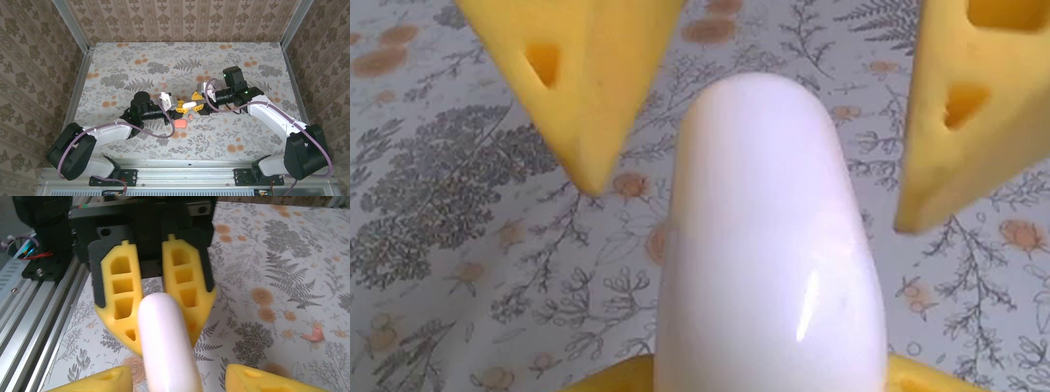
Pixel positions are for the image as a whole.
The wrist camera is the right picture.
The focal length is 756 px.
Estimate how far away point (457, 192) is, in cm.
41.4
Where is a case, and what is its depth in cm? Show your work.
Location: (772, 296)
Edges: (658, 328), (884, 328)
Apparent size = 884 - 658 = 226 px
True size ≈ 2.0 cm
Distance = focal length · true size / apparent size = 756 · 2.0 / 226 = 6.7 cm
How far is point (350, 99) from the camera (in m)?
0.500
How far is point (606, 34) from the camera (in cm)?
10.5
